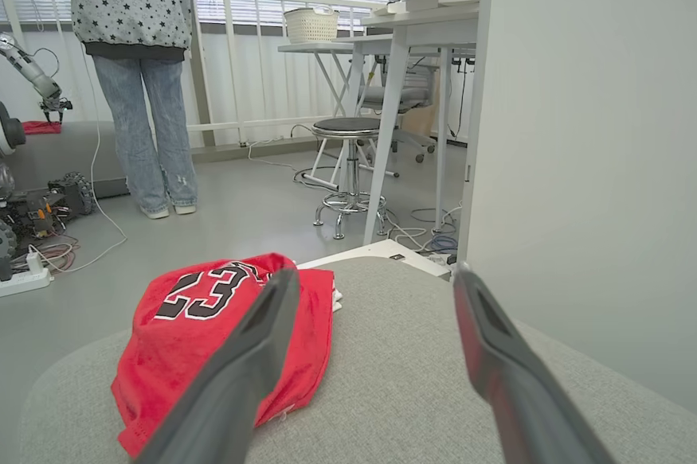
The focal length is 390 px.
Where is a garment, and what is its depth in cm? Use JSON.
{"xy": [159, 172], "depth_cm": 177.6}
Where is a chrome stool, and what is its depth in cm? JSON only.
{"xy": [347, 201], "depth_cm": 173.6}
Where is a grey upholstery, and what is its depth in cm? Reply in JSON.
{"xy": [379, 462], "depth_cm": 29.0}
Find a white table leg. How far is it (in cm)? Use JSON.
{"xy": [400, 44], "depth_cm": 110.6}
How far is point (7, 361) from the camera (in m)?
0.98
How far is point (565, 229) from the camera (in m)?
0.63
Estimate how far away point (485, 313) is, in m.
0.09
